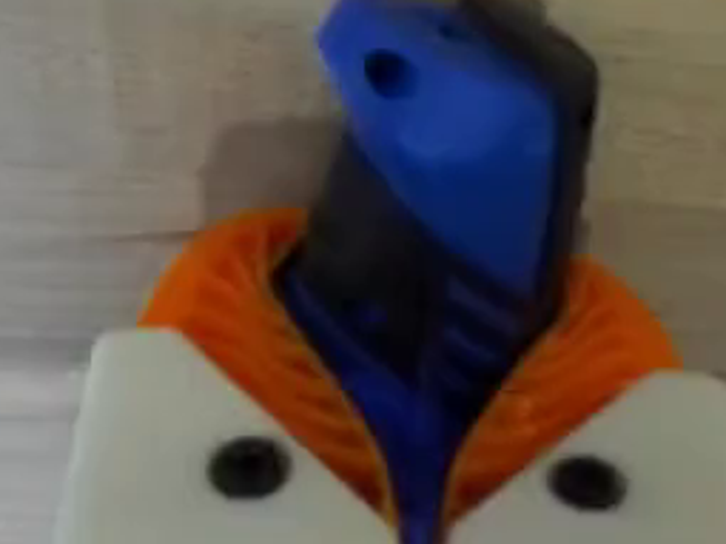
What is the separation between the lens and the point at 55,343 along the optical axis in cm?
21.2

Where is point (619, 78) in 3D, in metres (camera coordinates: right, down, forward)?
(0.046, -0.035, 0.183)

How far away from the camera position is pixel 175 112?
186mm

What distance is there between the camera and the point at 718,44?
181 millimetres

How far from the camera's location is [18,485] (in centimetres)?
23.2

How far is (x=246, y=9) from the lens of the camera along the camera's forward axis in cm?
17.5

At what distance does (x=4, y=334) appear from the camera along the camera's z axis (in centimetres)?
21.1

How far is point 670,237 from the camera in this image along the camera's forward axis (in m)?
0.202

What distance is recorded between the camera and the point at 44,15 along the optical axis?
175 millimetres

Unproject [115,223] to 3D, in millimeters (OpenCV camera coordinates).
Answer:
(-47, -9, 199)

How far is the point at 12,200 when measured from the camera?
0.196 meters

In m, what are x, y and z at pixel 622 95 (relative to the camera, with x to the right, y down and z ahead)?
(0.047, -0.032, 0.185)

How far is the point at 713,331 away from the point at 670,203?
0.115ft
